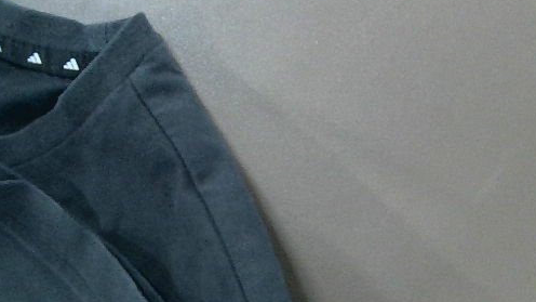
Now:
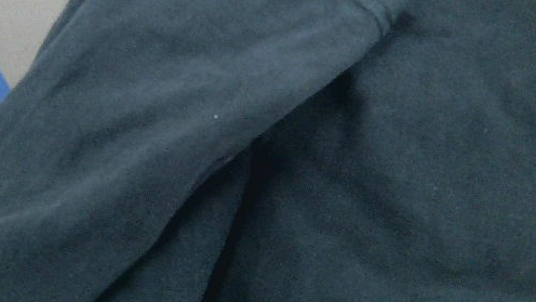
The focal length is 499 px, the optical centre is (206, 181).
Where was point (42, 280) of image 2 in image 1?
out of view
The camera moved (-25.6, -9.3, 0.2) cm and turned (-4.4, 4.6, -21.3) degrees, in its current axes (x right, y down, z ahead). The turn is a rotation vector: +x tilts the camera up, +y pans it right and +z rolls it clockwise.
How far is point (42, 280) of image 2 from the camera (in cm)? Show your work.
Same point in image 1: out of view, so can't triangulate
Depth ≈ 16.2 cm
